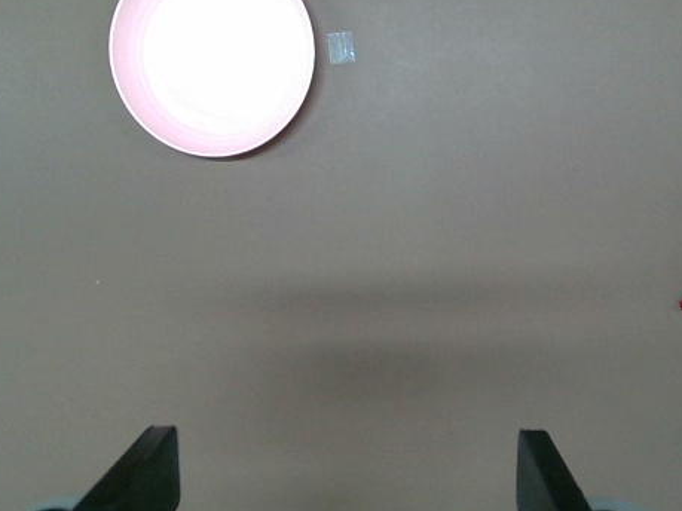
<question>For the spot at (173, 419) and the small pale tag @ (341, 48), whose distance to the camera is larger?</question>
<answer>The spot at (173, 419).</answer>
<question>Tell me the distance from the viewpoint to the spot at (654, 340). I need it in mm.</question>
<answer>566 mm.</answer>
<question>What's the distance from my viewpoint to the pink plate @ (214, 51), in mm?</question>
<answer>562 mm.</answer>
